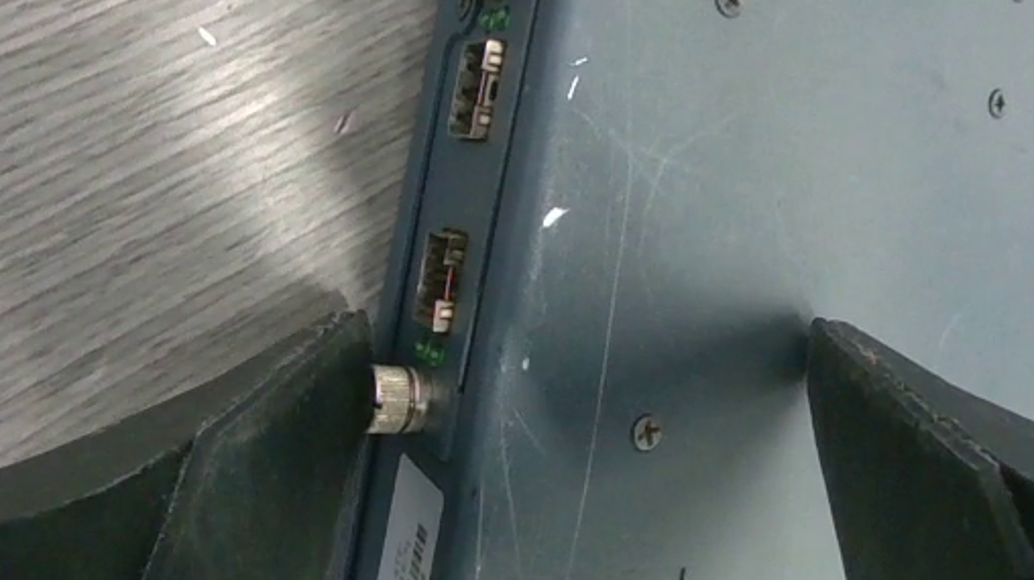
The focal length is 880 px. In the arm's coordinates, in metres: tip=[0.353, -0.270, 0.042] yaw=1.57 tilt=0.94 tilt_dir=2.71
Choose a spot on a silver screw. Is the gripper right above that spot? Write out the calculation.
Silver screw: pixel (646, 432)
Spot straight below the gripper: (585, 330)
Gap right in the image ~ 0.002 m
Gap up in the image ~ -0.014 m
Image right, in the arm's axes = (cos(yaw), sin(yaw)) = (cos(1.57), sin(1.57)) = (0.001, 1.000)
Image up, in the arm's axes = (-sin(yaw), cos(yaw)) = (-1.000, 0.001)
Move = gap right * image right + gap up * image up = 0.002 * (0.001, 1.000) + (-0.014) * (-1.000, 0.001) = (0.014, 0.002) m
Target = tip + move = (0.353, -0.270) + (0.014, 0.002) = (0.367, -0.268) m
Length of the move = sqrt(0.014**2 + 0.002**2) = 0.014 m
Lined up (within 0.02 m)? 0.014 < 0.02, so yes
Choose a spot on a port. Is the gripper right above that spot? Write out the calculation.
Port: pixel (446, 245)
Spot straight below the gripper: (585, 330)
Gap right in the image ~ -0.024 m
Gap up in the image ~ 0.015 m
Image right, in the arm's axes = (cos(yaw), sin(yaw)) = (cos(1.57), sin(1.57)) = (0.001, 1.000)
Image up, in the arm's axes = (-sin(yaw), cos(yaw)) = (-1.000, 0.001)
Move = gap right * image right + gap up * image up = -0.024 * (0.001, 1.000) + 0.015 * (-1.000, 0.001) = (-0.015, -0.024) m
Target = tip + move = (0.353, -0.270) + (-0.015, -0.024) = (0.338, -0.294) m
Length of the move = sqrt((-0.015)**2 + (-0.024)**2) = 0.028 m
Lined up (within 0.02 m)? 0.028 >= 0.02, so no
